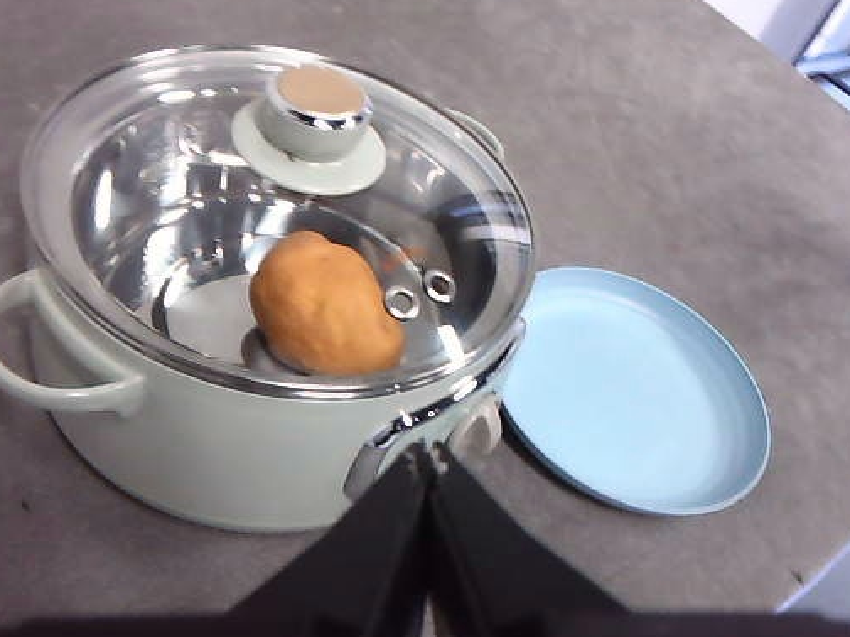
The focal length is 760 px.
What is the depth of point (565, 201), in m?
0.664
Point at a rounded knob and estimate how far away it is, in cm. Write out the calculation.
Position in the image: (314, 117)
Opposite edges: (269, 88), (360, 138)
Apparent span = √((360 - 269)² + (138 - 88)²) = 104 px
Actual span ≈ 4.4 cm
Depth = focal length · actual span / apparent span = 760 · 4.4 / 104 = 32.2 cm
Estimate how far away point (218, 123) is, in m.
0.431
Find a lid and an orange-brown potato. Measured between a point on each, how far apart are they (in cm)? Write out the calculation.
Lid: at (189, 155), depth ≈ 43.0 cm
Orange-brown potato: at (324, 321), depth ≈ 38.0 cm
Gap across the image ≈ 12.3 cm
Depth gap = 43.0 - 38.0 = 5.0 cm
Distance = √(gap across the image² + depth gap²) = √(12.3² + 5.0²) = 13.3 cm
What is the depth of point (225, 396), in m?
0.296
